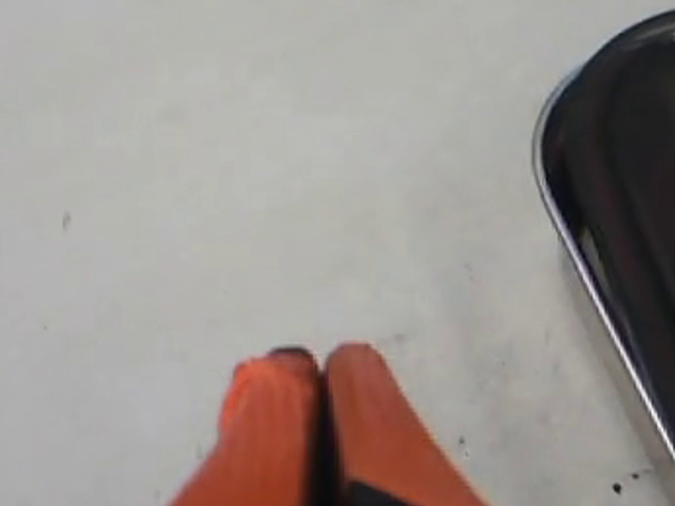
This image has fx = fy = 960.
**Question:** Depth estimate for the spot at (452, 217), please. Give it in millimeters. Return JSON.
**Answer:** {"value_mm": 313}

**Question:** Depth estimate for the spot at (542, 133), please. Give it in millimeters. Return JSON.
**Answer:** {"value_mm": 251}

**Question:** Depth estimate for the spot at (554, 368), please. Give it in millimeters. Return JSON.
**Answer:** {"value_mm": 286}

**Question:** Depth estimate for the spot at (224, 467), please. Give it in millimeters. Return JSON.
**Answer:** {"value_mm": 89}

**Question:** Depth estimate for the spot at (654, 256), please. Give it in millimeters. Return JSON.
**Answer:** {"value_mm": 238}

